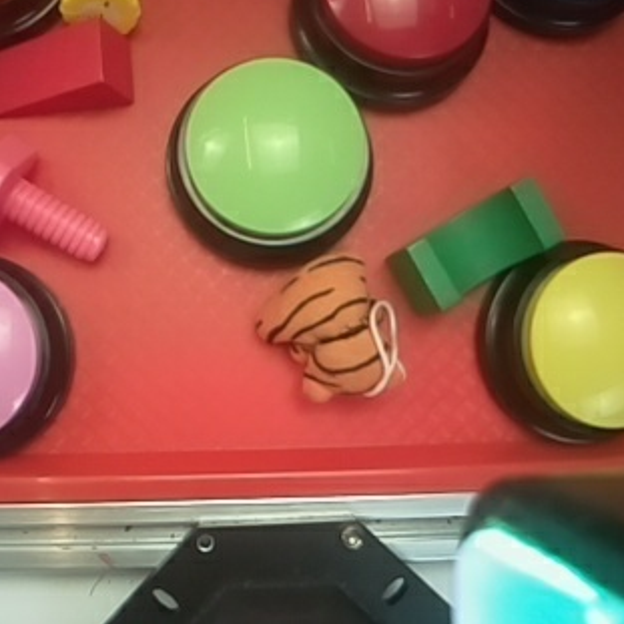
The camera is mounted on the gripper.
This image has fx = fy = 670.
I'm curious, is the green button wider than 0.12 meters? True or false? false
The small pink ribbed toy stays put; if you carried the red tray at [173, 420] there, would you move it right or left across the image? left
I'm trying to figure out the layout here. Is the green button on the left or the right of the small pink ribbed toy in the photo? right
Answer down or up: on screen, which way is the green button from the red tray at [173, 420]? up
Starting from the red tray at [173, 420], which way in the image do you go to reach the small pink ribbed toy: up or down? up
